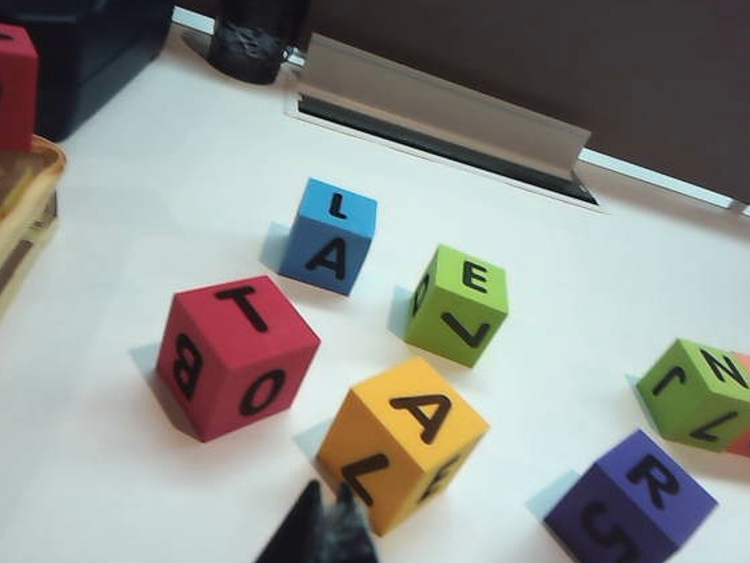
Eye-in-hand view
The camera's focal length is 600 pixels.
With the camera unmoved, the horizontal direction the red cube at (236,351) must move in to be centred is right.
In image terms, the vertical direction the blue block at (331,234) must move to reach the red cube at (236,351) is down.
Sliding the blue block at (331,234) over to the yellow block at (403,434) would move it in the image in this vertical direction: down.
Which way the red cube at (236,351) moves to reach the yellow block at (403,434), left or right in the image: right.
